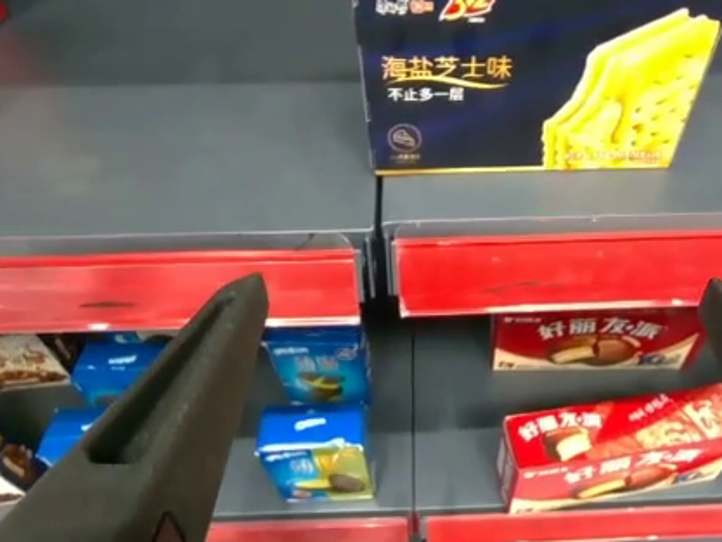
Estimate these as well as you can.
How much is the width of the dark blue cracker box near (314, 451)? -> around 0.092 metres
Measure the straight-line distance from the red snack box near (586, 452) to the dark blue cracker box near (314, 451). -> around 0.230 metres
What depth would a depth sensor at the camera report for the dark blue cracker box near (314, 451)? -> around 0.472 metres
